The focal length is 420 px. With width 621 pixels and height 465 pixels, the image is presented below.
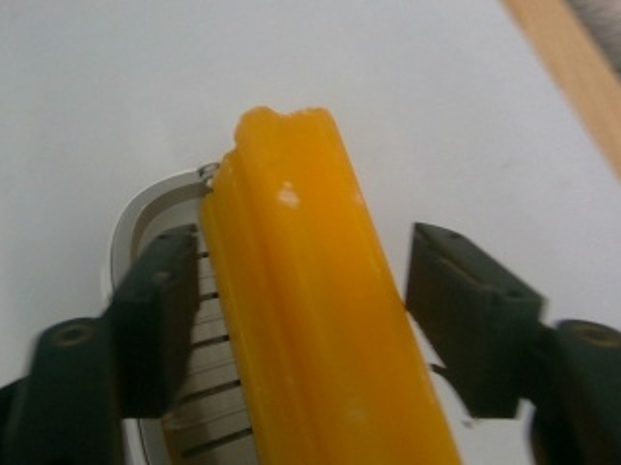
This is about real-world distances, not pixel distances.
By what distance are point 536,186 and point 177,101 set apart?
0.193 metres

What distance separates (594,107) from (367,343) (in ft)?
0.833

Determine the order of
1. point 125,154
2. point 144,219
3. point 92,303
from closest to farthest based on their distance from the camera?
point 144,219, point 92,303, point 125,154

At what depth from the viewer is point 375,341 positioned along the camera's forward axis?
0.262 feet

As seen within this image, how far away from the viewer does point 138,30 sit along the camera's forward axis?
0.229m

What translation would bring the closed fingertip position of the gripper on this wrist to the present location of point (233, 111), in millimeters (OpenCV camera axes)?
(-38, -71, 108)

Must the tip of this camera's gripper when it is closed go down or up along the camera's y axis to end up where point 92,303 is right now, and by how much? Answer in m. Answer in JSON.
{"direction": "down", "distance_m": 0.025}

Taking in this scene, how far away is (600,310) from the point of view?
21.3 centimetres

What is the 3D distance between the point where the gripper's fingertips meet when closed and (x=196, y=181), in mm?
58

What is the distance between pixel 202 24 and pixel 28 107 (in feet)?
0.346

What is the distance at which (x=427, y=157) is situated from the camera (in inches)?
8.96

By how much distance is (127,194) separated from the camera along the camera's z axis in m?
0.198

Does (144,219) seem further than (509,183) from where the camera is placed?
No

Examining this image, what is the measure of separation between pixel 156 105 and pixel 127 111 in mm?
15

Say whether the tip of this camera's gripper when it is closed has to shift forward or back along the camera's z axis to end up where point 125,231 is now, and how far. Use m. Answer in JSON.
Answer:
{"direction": "forward", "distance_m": 0.026}

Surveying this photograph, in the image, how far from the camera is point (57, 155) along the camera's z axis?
19.9 cm

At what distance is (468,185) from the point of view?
22.5 centimetres

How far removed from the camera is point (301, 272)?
81 mm

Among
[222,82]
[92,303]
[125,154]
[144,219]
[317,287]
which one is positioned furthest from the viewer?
[222,82]

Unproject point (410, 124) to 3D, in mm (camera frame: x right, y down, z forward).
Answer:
(53, -58, 232)

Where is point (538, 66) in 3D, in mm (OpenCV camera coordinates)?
(131, -96, 257)

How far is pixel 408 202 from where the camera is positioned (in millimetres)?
218

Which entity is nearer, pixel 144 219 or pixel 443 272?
pixel 443 272

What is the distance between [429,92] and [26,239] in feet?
0.728

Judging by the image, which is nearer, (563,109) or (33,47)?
(33,47)

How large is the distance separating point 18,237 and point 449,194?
0.211 metres

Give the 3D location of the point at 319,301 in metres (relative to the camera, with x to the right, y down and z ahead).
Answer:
(0.001, 0.013, 0.080)
